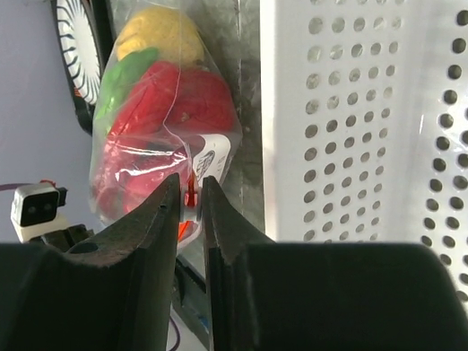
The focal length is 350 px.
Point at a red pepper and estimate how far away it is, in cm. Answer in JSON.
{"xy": [203, 110], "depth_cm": 25.1}
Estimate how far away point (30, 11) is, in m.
0.657
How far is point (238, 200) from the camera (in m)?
0.357
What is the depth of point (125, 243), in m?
0.077
